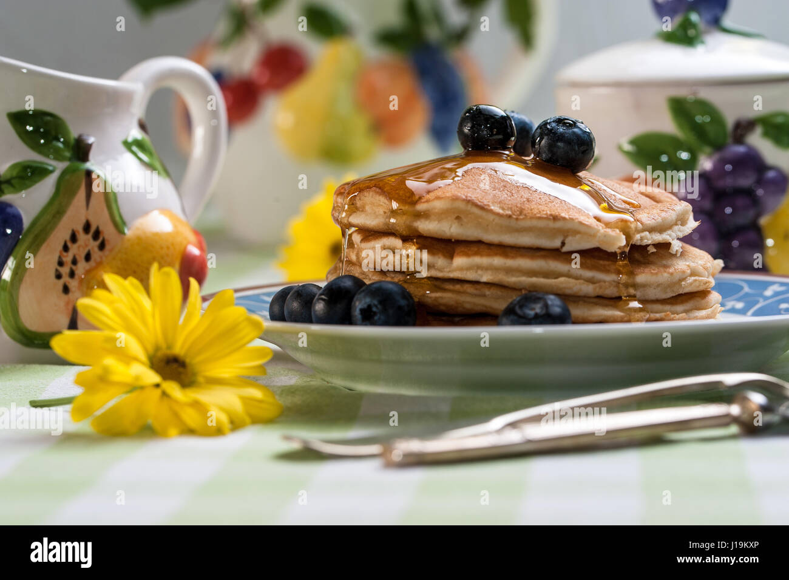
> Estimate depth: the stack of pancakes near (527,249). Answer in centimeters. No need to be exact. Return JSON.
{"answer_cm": 37}
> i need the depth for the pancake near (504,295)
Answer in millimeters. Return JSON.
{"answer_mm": 368}
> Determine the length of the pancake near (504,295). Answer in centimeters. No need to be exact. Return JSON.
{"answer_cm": 10}
